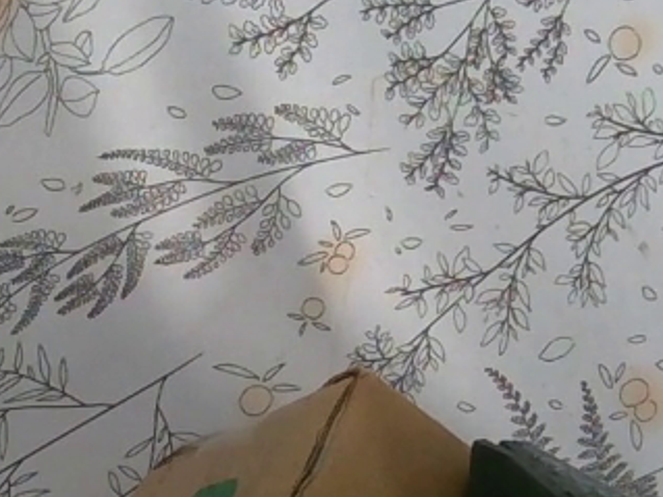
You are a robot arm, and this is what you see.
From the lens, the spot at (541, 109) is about 24.5 cm away.
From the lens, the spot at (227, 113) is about 22.4 cm away.
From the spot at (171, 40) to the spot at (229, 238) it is 5.0 cm.
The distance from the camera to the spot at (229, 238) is 22.4 cm.
